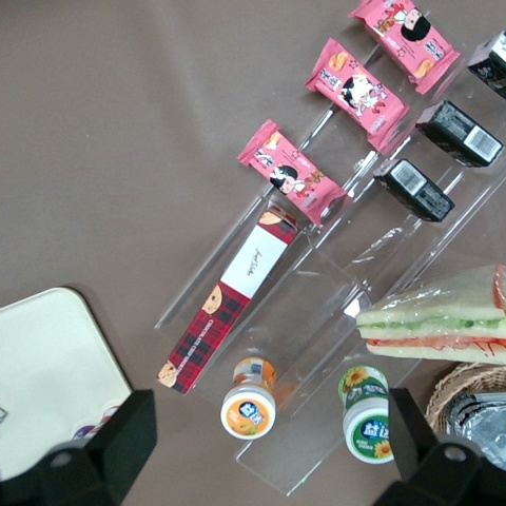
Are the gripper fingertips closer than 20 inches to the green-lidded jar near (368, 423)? yes
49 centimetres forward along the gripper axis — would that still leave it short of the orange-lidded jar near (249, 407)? no
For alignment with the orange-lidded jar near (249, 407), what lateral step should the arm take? left 4.4 centimetres
